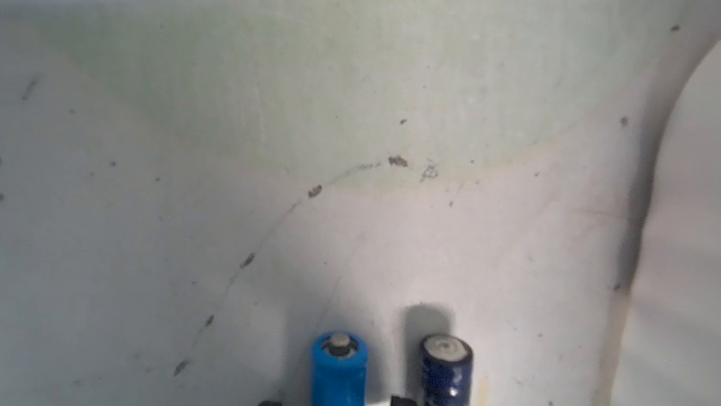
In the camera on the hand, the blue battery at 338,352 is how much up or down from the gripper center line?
Estimate: 17 mm up.
